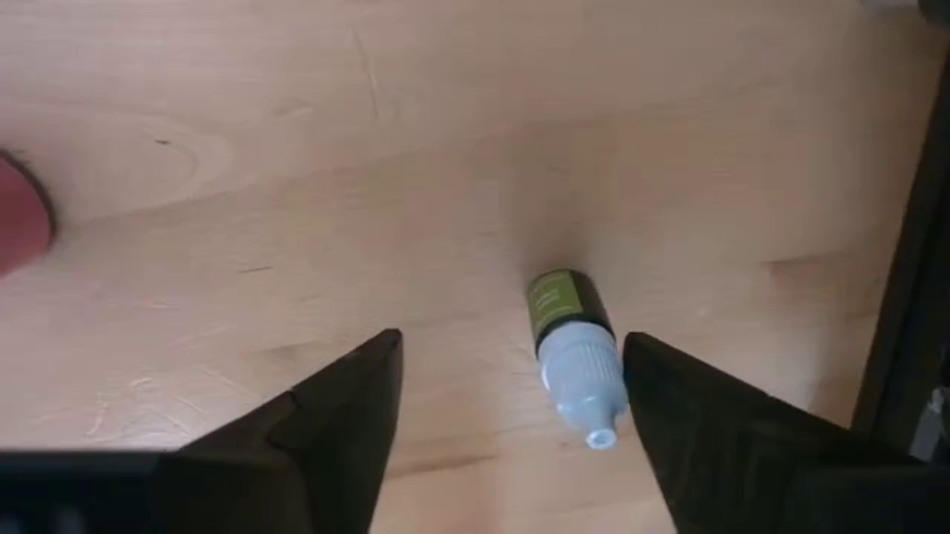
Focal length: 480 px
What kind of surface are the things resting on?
A light wooden surface
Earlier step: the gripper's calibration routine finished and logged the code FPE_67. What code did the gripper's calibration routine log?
FPE_67
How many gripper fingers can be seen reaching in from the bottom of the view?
Two gripper fingers can be seen.
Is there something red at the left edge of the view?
Yes, part of a red object shows at the left edge.
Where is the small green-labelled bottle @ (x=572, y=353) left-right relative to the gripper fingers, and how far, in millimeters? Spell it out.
right by ten millimetres
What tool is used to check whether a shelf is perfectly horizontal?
A spirit level
